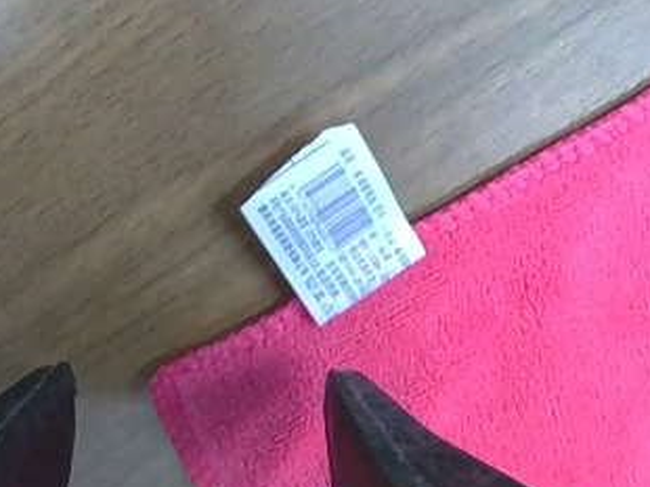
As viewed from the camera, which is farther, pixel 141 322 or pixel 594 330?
pixel 594 330

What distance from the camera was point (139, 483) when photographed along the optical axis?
16.4 cm

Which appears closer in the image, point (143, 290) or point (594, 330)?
point (143, 290)

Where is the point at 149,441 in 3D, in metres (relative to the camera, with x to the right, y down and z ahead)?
(-0.036, 0.040, 0.162)

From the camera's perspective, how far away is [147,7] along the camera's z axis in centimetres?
14.1

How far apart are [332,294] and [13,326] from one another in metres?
0.061

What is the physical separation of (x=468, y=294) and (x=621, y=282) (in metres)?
0.033

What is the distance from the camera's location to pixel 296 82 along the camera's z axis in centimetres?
15.1

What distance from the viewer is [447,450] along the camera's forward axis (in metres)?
0.103

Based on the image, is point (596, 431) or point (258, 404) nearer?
point (258, 404)

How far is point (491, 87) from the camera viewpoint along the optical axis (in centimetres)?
16.0

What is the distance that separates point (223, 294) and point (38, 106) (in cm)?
4.9

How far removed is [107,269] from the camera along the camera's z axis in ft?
0.495

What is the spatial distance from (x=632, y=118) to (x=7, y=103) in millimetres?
118

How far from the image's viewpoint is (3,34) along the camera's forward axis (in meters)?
0.136

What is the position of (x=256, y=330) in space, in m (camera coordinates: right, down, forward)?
(-0.014, 0.017, 0.160)

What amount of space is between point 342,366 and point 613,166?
0.216ft

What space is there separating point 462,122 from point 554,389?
0.062 metres

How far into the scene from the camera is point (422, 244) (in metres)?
0.164

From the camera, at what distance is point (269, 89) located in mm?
150

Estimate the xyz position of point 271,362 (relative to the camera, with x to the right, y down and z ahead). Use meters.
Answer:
(-0.011, 0.024, 0.163)
